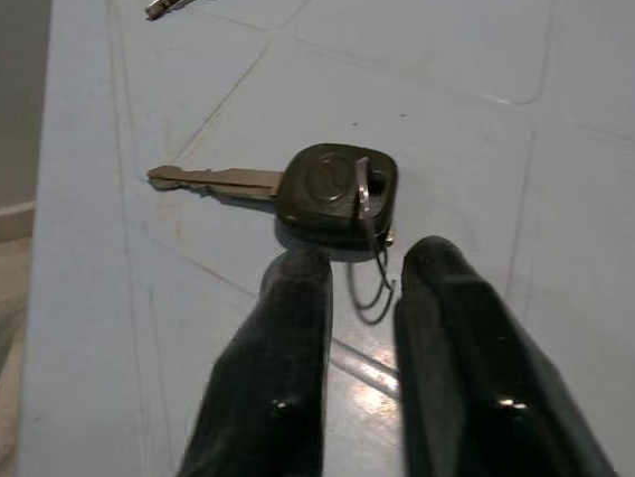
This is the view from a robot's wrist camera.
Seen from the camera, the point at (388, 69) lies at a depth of 170 millimeters.
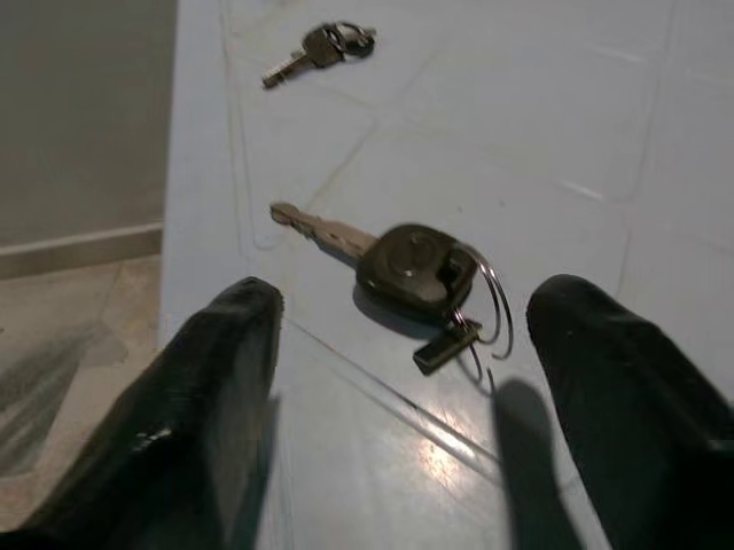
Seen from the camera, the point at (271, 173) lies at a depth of 181 millimeters.
